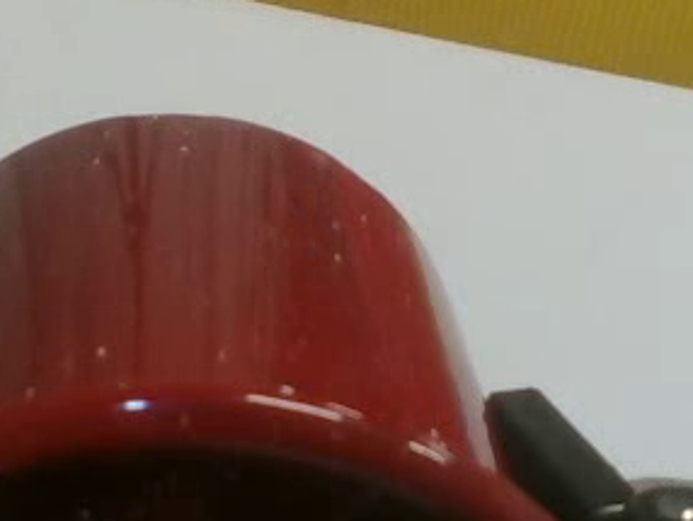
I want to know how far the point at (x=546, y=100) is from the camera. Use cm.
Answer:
52.8
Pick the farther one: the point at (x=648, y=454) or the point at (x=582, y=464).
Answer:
point at (x=648, y=454)
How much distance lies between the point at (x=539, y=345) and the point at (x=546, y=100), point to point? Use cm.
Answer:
12.6
